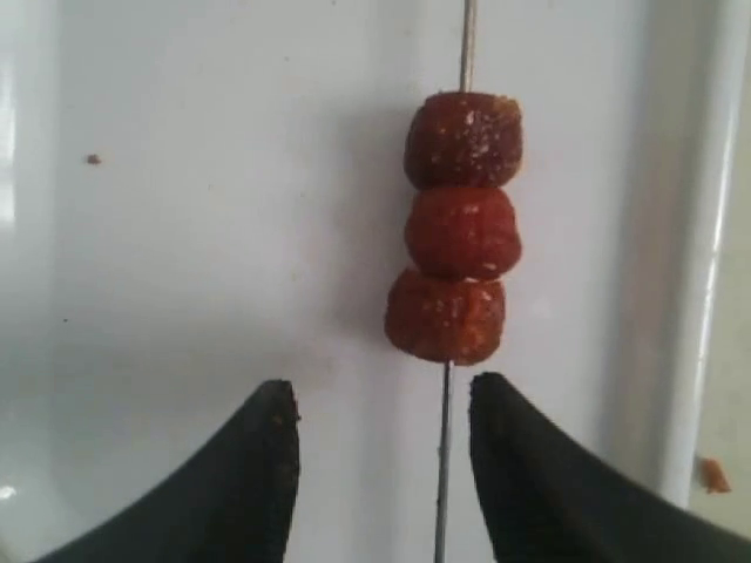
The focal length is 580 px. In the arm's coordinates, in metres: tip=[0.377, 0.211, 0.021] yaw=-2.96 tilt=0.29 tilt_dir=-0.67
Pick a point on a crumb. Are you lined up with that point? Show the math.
Crumb: at (712, 477)
Spot straight below the gripper: (401, 366)
Offset right in the image: about 0.078 m
Offset up in the image: about -0.022 m
Image right, in the arm's axes = (cos(yaw), sin(yaw)) = (cos(-2.96), sin(-2.96)) = (-0.984, -0.181)
Image up, in the arm's axes = (-sin(yaw), cos(yaw)) = (0.181, -0.984)
Move = offset right * image right + offset up * image up = 0.078 * (-0.984, -0.181) + (-0.022) * (0.181, -0.984) = (-0.081, 0.008) m
Goal = tip + move = (0.377, 0.211) + (-0.081, 0.008) = (0.296, 0.219) m
Distance to move = sqrt((-0.081)^2 + 0.008^2) = 0.081 m
Lined up (within 0.02 m)? 0.081 >= 0.02, so no
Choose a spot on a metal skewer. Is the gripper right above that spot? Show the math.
Metal skewer: at (439, 519)
Spot straight below the gripper: (401, 366)
Offset right in the image: about 0.012 m
Offset up in the image: about -0.040 m
Image right, in the arm's axes = (cos(yaw), sin(yaw)) = (cos(-2.96), sin(-2.96)) = (-0.984, -0.181)
Image up, in the arm's axes = (-sin(yaw), cos(yaw)) = (0.181, -0.984)
Move = offset right * image right + offset up * image up = 0.012 * (-0.984, -0.181) + (-0.040) * (0.181, -0.984) = (-0.019, 0.037) m
Goal = tip + move = (0.377, 0.211) + (-0.019, 0.037) = (0.358, 0.248) m
Distance to move = sqrt((-0.019)^2 + 0.037^2) = 0.042 m
Lined up (within 0.02 m)? 0.042 >= 0.02, so no
